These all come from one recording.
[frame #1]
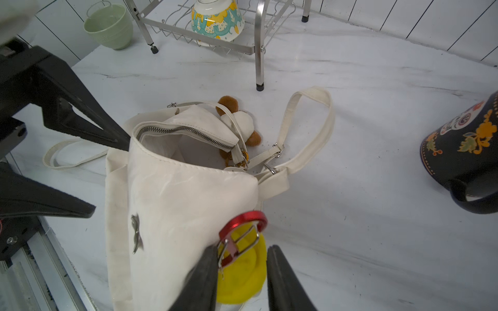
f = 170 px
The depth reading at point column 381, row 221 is twenty-four centimetres.
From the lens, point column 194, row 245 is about nine centimetres away.
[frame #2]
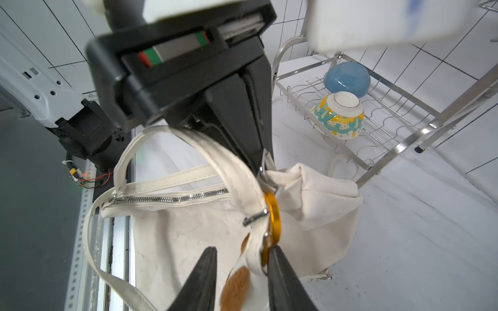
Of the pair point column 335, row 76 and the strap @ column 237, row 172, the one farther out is point column 335, row 76.
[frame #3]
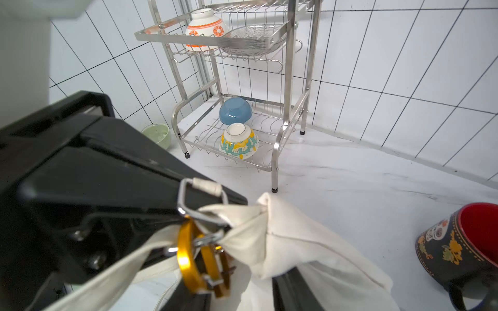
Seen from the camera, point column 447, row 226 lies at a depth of twenty-seven centimetres.
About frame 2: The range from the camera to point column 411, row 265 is thirty centimetres.
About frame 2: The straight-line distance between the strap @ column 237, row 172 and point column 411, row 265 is thirty-nine centimetres.
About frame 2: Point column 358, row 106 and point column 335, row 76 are thirteen centimetres apart.
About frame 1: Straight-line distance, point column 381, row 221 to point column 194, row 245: twenty-seven centimetres.
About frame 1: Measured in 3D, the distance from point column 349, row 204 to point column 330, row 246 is six centimetres.
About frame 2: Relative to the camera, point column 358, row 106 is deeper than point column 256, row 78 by twenty-six centimetres.
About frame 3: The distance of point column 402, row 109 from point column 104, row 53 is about eighty-three centimetres.
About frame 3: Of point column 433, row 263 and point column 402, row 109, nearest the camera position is point column 433, row 263.
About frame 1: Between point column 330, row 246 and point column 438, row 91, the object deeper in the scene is point column 438, row 91.
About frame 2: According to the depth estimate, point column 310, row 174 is eleven centimetres from the camera.
